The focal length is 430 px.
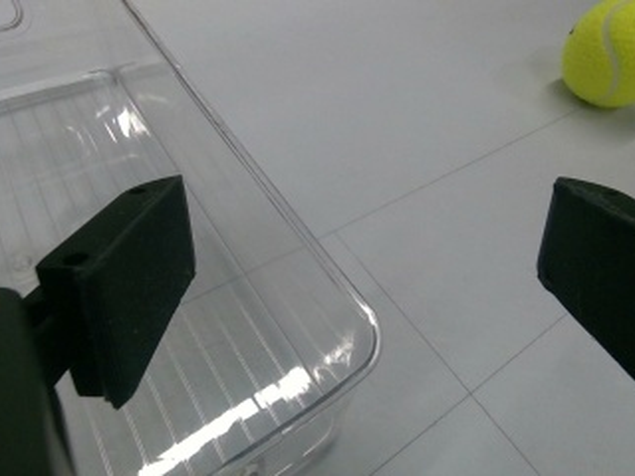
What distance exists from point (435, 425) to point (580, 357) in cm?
7.0

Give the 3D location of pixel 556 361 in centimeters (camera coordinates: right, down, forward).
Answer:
(9.5, 4.9, 16.5)

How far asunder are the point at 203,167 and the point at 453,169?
0.130 meters

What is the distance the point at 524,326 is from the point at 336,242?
0.086 metres

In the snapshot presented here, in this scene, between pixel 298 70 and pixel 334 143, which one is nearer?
pixel 334 143

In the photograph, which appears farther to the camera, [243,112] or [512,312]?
[243,112]

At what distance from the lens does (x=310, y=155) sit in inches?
8.87

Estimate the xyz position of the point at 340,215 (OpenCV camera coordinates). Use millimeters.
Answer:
(11, -11, 201)

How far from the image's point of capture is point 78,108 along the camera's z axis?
9.68 inches

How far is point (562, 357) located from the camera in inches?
6.55

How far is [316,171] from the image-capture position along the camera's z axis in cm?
21.9

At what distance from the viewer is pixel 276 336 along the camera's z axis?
0.530 ft

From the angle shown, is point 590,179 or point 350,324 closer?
point 350,324

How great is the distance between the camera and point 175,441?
136mm

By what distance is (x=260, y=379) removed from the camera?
5.94 inches

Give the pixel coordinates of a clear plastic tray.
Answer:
[247,248]

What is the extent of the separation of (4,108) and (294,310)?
0.205m

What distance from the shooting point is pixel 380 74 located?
281 mm
